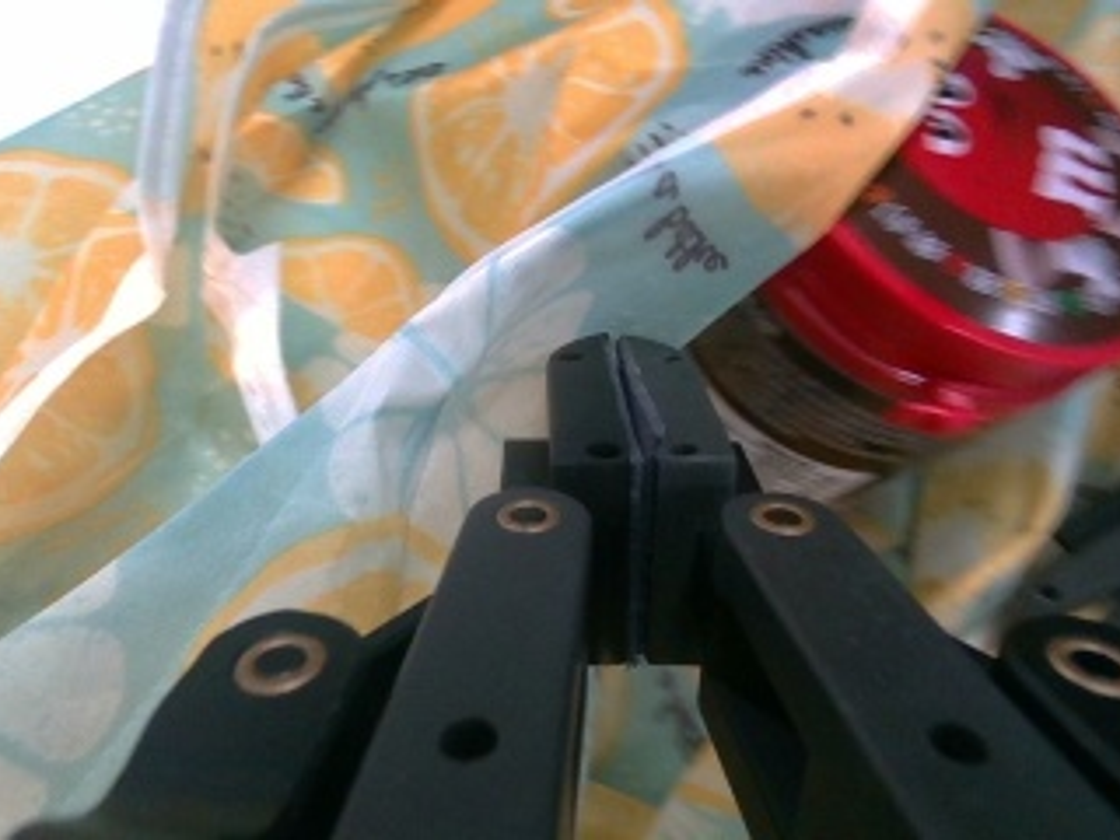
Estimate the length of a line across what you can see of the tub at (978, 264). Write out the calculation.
Real size ≈ 3.5 cm
Opposite edges: (859, 199), (1067, 387)
Size in the image = √((1067 − 859)² + (387 − 199)²) = 280 px
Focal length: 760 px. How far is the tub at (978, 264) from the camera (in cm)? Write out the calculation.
Depth = focal length × real size ÷ size in the image = 760 × 3.5 ÷ 280 = 9.5 cm
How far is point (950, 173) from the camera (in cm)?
9.6
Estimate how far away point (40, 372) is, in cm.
12.3
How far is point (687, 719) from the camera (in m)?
0.109
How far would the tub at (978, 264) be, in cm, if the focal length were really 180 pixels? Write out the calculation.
Depth = focal length × real size ÷ size in the image = 180 × 3.5 ÷ 280 = 2.2 cm
